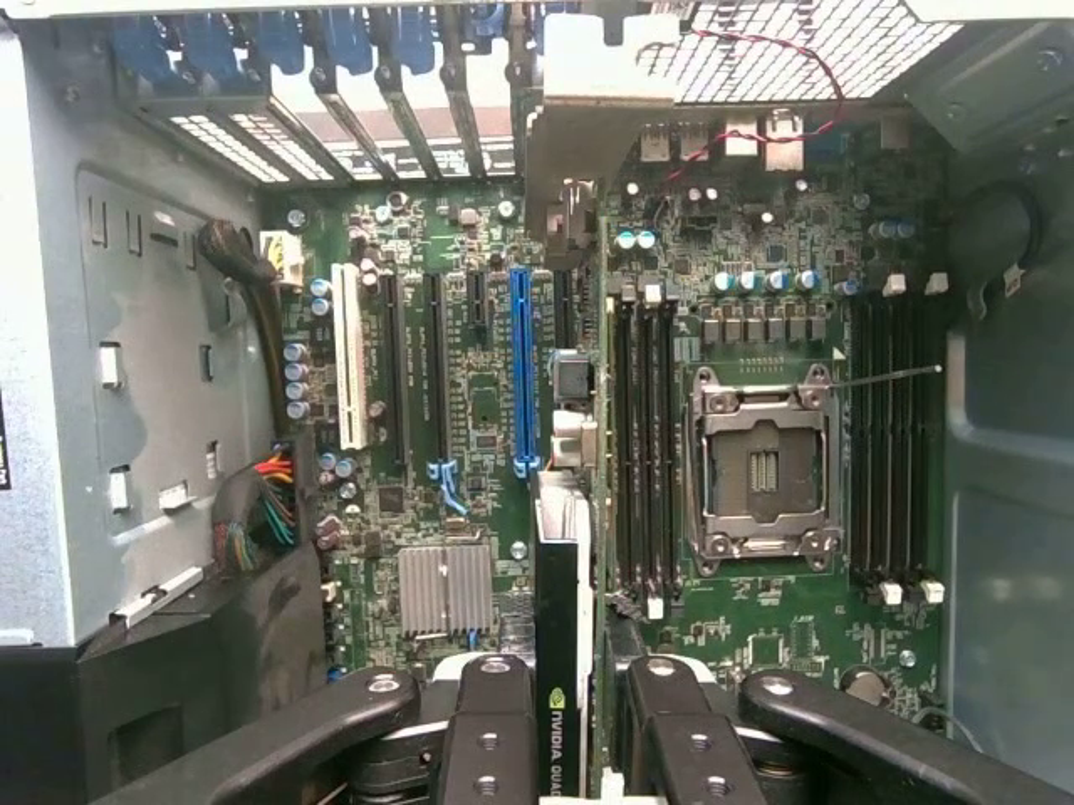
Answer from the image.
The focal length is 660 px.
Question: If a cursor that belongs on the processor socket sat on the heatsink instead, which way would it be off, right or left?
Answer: left

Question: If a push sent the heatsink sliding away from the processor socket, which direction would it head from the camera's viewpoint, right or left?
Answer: left

